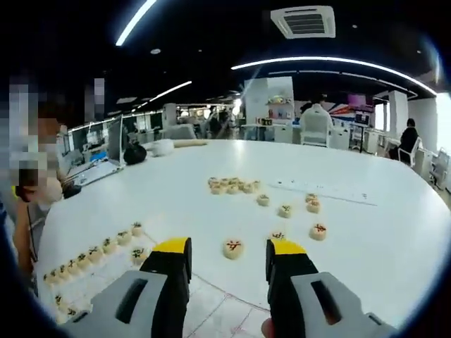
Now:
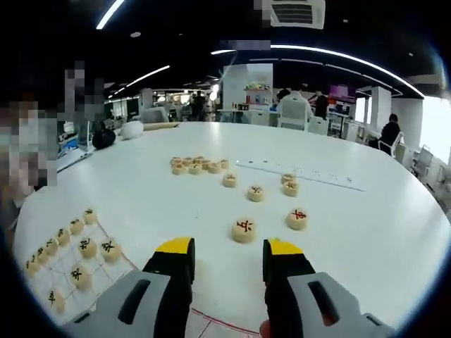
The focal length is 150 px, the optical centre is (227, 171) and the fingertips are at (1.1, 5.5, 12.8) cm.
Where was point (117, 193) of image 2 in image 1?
[158, 209]
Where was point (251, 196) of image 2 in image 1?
[282, 213]
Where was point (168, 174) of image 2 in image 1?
[205, 193]
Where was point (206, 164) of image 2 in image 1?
[241, 185]
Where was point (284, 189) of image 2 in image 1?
[308, 206]
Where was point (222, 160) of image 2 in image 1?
[255, 181]
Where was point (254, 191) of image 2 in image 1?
[284, 209]
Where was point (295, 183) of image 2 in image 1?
[317, 201]
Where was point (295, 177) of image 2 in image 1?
[318, 196]
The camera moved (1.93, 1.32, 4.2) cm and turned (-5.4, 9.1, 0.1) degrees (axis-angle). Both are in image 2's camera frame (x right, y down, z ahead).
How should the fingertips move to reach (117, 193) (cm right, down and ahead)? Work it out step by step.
Same point in image 1: (158, 209)
Lens distortion: too large to triangulate
Estimated depth ~ 22.1 cm
Right of the camera ~ -20.5 cm
Down from the camera ~ 4.0 cm
Offset = (right, down, depth) - fingertips = (-20.5, 4.0, 22.1) - (1.1, 5.5, 12.8) = (-21.6, -1.5, 9.3) cm
Between the fingers? no
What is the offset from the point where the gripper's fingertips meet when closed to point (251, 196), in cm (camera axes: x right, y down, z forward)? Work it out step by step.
Same point in image 1: (282, 213)
Lens distortion: small
With the camera's turn undone = (282, 213) rotated by (5.4, -9.1, -0.1) degrees = (255, 197)
Disparity in x = 255 - 251 = 4 px, too small to triangulate
Estimated depth ~ 20.9 cm
Right of the camera = (x - centre x) * depth / focal length = (251 - 227) * 20.9 / 150 = 3.3 cm
Down from the camera = (y - centre y) * depth / focal length = (196 - 171) * 20.9 / 150 = 3.5 cm
Offset = (right, down, depth) - fingertips = (3.3, 3.5, 20.9) - (1.1, 5.5, 12.8) = (2.2, -2.0, 8.1) cm
Between the fingers? no
